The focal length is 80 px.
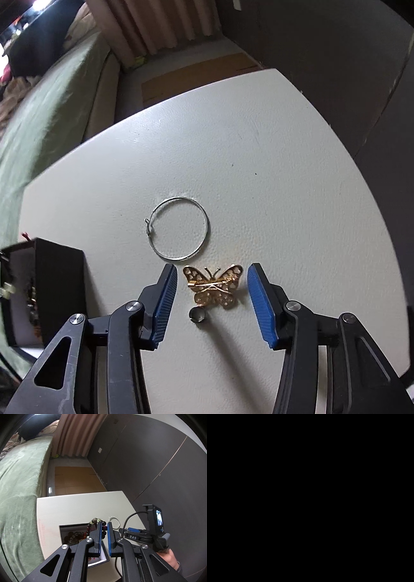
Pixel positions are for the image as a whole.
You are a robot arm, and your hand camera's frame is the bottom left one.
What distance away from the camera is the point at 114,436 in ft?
2.728

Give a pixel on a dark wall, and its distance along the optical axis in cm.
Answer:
[155, 465], 54.3 cm

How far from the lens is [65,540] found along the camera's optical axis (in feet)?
0.575

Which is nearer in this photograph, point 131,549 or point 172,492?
point 131,549

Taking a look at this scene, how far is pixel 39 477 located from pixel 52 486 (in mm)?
540

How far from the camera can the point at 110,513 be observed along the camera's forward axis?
330 mm

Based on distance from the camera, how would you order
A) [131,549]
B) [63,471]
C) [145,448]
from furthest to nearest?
[63,471]
[145,448]
[131,549]

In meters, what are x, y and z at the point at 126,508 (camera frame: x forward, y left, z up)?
(0.390, -0.111, -0.022)

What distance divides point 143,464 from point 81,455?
4.211 ft

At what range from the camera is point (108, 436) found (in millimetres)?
928

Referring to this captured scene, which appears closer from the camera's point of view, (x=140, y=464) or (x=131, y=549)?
(x=131, y=549)

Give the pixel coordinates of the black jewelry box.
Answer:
[72, 534]

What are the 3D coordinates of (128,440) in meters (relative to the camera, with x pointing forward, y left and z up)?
(0.688, -0.290, 0.750)

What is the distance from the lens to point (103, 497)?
37.1 cm

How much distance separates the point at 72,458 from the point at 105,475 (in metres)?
0.845

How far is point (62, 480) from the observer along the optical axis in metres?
0.904

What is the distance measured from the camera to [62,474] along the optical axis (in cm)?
96.7

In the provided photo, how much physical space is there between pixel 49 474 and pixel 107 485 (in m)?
0.867

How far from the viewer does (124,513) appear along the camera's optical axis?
1.190 feet

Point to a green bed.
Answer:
[19, 478]
